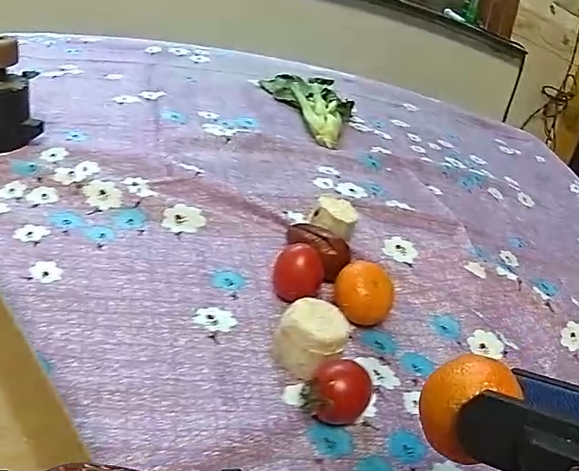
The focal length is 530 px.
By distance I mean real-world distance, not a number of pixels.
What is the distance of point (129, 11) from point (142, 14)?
34 mm

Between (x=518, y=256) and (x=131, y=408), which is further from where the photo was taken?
(x=518, y=256)

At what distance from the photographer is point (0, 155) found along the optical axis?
35.7cm

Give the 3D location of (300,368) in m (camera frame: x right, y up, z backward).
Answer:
(0.006, -0.064, -0.256)

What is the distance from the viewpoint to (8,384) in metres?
0.195

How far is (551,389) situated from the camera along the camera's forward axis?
0.152 metres

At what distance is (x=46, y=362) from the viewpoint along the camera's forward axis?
0.730 ft

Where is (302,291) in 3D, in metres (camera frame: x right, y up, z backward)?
(0.008, -0.031, -0.301)

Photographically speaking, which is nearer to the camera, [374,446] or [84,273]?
[374,446]

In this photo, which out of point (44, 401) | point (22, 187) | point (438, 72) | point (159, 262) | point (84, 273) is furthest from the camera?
point (438, 72)

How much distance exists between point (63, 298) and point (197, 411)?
3.88 inches

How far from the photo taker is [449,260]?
1.307ft

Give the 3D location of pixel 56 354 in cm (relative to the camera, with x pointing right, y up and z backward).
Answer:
(-10.9, -5.5, -22.8)

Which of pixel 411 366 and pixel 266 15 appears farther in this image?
pixel 266 15

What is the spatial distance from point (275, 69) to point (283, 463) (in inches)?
24.17

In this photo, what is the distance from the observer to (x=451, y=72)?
148.0 cm

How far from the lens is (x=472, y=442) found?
0.137 meters

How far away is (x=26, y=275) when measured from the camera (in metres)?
0.270

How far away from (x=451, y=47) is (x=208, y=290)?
1.395m

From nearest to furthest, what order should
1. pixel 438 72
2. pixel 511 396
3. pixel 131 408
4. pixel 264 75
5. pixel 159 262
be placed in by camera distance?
1. pixel 511 396
2. pixel 131 408
3. pixel 159 262
4. pixel 264 75
5. pixel 438 72

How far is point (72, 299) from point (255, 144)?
0.853 feet

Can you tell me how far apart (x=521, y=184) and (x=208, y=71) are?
41.9cm

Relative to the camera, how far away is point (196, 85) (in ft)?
1.977
